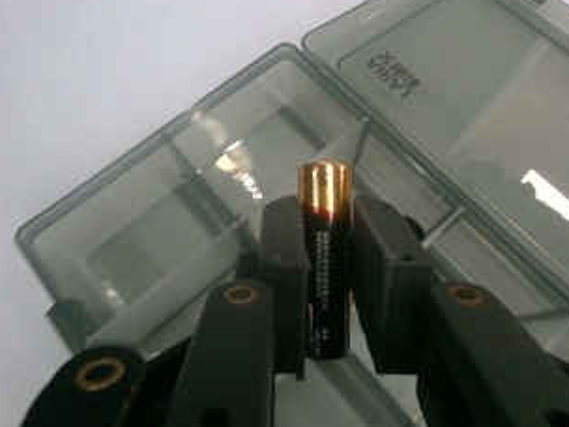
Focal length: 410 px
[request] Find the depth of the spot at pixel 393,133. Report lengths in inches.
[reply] 6.3
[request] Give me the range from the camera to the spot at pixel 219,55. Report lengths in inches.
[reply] 8.5
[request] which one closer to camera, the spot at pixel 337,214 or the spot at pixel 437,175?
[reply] spot at pixel 337,214
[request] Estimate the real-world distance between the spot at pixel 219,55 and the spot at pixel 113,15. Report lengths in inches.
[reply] 2.7
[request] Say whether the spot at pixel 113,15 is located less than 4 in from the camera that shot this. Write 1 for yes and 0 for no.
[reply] 0
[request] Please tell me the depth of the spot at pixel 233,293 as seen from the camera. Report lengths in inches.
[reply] 2.9
